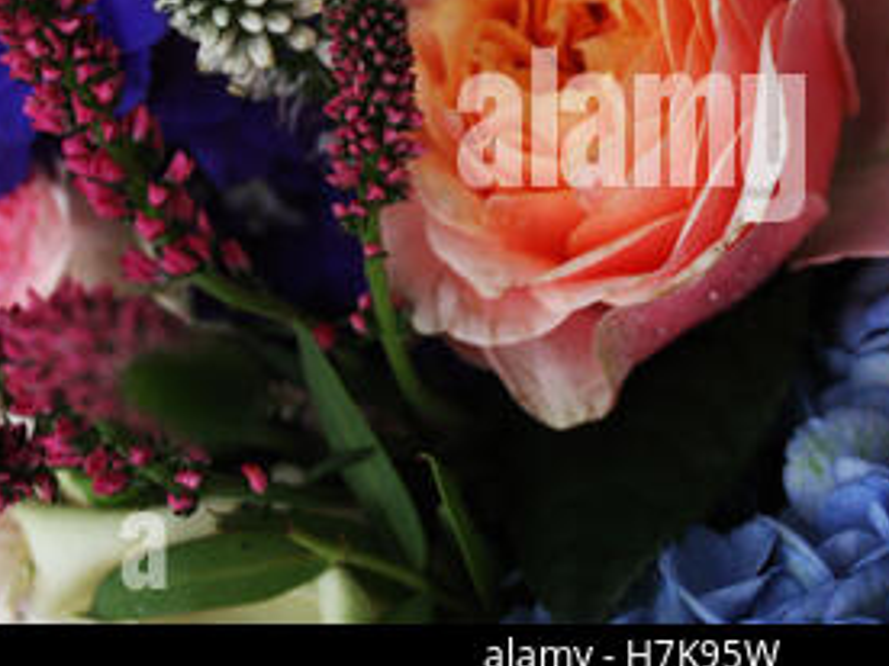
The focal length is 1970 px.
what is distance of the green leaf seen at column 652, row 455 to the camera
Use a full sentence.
The distance between the camera and the green leaf seen at column 652, row 455 comes out to 30.8 cm.

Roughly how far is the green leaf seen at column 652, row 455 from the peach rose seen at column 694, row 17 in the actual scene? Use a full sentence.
A string stretched from the green leaf seen at column 652, row 455 to the peach rose seen at column 694, row 17 would measure 6.8 cm.

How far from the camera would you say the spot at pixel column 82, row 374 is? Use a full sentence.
The image puts the spot at pixel column 82, row 374 at a depth of 25.7 cm.

